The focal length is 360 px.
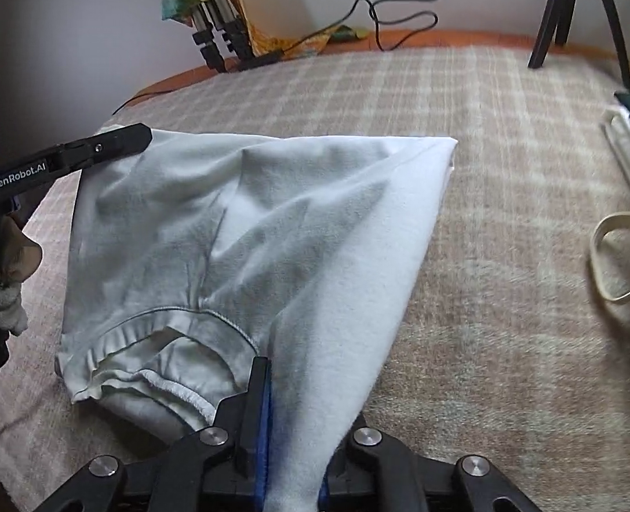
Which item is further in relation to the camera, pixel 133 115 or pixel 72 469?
pixel 133 115

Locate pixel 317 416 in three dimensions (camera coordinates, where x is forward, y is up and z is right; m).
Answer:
(0.082, -0.039, 0.001)

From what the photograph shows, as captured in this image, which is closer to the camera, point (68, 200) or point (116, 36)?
point (68, 200)

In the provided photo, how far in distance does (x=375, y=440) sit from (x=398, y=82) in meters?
0.350

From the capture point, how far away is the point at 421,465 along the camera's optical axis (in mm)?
68

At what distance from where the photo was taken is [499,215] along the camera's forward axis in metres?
0.217

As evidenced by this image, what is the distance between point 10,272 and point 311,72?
0.368 meters

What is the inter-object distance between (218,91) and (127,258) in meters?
0.328

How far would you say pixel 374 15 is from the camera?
0.401 meters

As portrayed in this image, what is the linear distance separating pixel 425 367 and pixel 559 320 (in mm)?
87

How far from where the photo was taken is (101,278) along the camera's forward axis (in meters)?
0.173

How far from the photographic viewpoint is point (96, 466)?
5.7 centimetres

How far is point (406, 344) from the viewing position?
0.597ft

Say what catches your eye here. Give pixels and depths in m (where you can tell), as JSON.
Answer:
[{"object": "white strap", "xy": [627, 242]}, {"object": "small white garment", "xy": [280, 231]}, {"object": "plaid blanket", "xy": [512, 336], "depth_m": 0.172}]

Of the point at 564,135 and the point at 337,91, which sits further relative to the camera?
the point at 337,91

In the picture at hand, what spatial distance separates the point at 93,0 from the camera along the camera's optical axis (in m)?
0.411

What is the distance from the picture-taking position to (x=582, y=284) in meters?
0.173

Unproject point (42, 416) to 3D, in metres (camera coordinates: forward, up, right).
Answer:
(0.203, -0.128, -0.218)
